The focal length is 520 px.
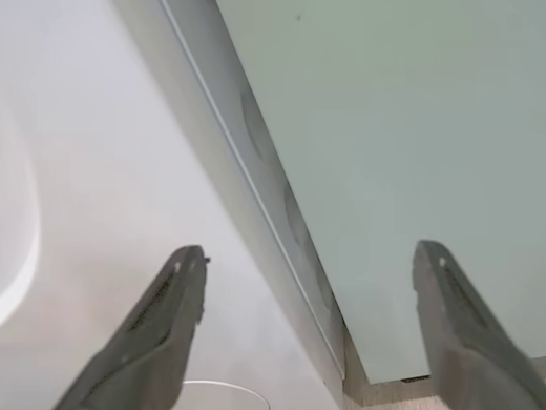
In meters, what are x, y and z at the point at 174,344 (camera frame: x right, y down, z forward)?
(-0.016, 0.022, 0.085)

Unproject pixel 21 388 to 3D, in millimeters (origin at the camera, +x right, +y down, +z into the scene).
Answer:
(-213, 156, 453)

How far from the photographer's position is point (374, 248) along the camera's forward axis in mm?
318

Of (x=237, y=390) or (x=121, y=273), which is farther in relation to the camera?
(x=237, y=390)

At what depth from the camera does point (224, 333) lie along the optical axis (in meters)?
0.382

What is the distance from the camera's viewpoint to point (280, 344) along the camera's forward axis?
1.283ft

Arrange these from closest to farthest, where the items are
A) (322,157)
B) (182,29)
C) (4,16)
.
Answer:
(4,16) < (182,29) < (322,157)

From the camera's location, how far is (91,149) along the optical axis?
0.867 ft

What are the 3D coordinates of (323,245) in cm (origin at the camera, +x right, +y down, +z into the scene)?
(3.2, 2.6, 31.8)

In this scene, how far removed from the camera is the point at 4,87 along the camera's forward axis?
24.0cm

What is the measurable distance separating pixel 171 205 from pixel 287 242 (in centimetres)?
9.1

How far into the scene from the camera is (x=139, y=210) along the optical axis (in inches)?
11.58

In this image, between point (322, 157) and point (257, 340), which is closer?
point (322, 157)

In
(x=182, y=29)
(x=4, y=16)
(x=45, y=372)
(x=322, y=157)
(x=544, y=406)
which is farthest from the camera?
(x=45, y=372)

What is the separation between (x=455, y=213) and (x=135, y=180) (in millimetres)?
182

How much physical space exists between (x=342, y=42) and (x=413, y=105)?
0.049m

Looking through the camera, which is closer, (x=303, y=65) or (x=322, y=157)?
(x=303, y=65)

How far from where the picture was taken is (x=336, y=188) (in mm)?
285

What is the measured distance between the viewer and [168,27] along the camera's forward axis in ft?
0.764

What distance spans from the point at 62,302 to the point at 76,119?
160mm

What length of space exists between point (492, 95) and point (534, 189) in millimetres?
74

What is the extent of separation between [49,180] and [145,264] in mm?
80

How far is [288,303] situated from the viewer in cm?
36.4
